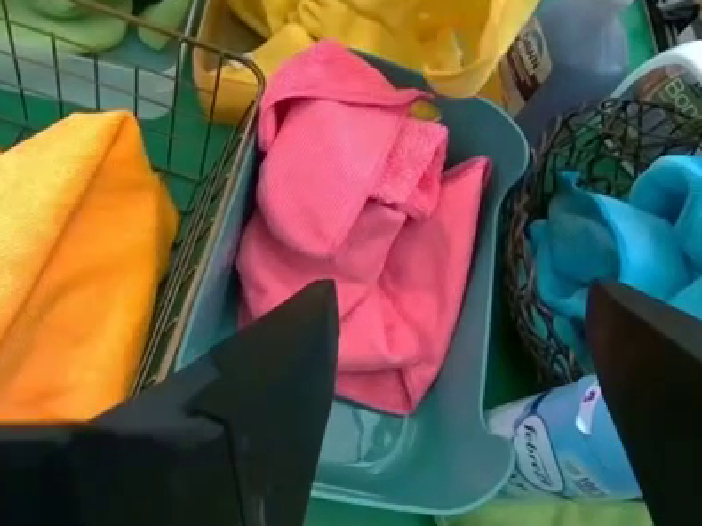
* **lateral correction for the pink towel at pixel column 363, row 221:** Left.
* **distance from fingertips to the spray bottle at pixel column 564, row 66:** 42 centimeters.
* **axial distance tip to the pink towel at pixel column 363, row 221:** 25 centimeters.
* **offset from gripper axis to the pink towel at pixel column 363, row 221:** 4 centimeters to the left, 7 centimeters down.
